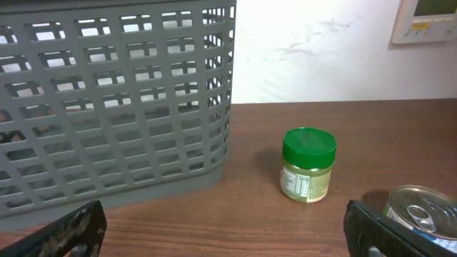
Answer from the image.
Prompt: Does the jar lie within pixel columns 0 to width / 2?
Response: no

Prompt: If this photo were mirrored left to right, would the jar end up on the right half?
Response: no

